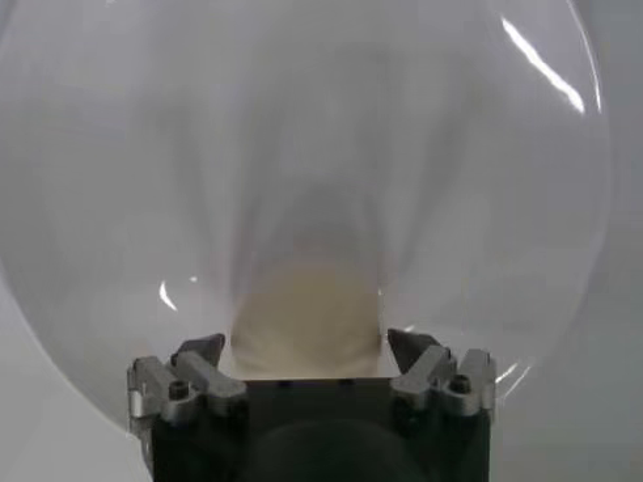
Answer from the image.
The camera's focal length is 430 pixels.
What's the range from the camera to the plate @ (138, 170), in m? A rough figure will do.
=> 0.23 m.
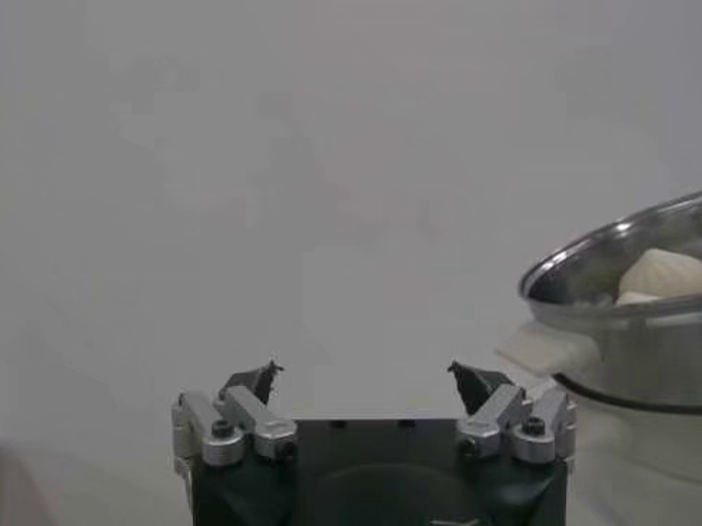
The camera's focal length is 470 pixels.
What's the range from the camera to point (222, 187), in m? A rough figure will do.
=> 0.64 m.
